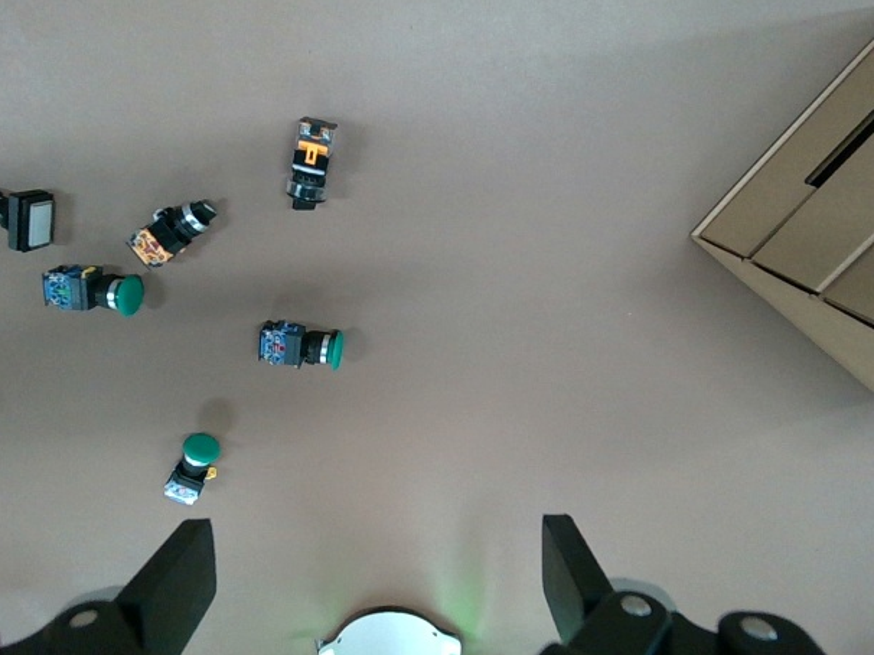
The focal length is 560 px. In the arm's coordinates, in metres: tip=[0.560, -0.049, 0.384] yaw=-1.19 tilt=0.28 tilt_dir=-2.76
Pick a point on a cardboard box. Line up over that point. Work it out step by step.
Cardboard box: pixel (801, 234)
Spot straight below the gripper: (399, 228)
Error right in the image ≈ 0.303 m
Error up in the image ≈ 0.018 m
Image right, in the arm's axes = (cos(yaw), sin(yaw)) = (cos(-1.19), sin(-1.19)) = (0.372, -0.928)
Image up, in the arm's axes = (-sin(yaw), cos(yaw)) = (0.928, 0.372)
Move = error right · image right + error up · image up = 0.303 · (0.372, -0.928) + 0.018 · (0.928, 0.372) = (0.129, -0.274) m
Goal = tip + move = (0.560, -0.049) + (0.129, -0.274) = (0.689, -0.323) m
Distance to move = √(0.129² + (-0.274)²) = 0.303 m
Lined up before moving (within 0.02 m)? 0.303 ≥ 0.02, so no
